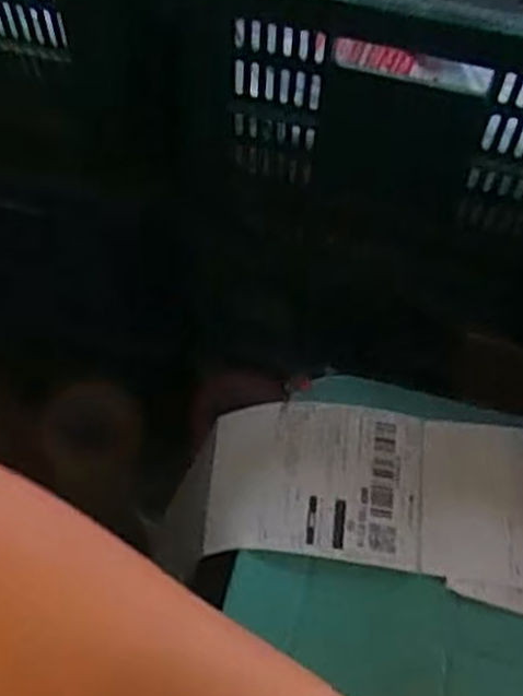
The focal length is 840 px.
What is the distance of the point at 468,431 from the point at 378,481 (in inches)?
2.91

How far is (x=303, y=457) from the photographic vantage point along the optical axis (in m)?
0.540

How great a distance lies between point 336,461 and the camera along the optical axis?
54.1 centimetres

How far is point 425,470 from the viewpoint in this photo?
0.549m

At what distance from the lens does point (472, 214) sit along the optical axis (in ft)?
2.125

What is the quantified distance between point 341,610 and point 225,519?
88 mm

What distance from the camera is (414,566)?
523 millimetres

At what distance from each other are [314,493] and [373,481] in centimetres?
3.8

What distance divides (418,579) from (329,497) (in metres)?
0.071

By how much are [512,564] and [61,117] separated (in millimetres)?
489

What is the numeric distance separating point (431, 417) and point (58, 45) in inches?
15.43

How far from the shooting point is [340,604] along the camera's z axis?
0.517m

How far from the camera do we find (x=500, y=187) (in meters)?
0.618

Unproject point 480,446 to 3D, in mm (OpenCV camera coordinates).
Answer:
(141, 64, 561)

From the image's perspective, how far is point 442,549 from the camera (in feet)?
1.737

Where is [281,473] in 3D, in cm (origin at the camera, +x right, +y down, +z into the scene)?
(1.2, 7.9, 53.7)

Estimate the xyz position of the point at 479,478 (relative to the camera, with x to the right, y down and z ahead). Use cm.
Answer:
(13.8, 8.2, 55.0)

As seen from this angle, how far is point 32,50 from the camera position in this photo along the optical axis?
2.083 feet
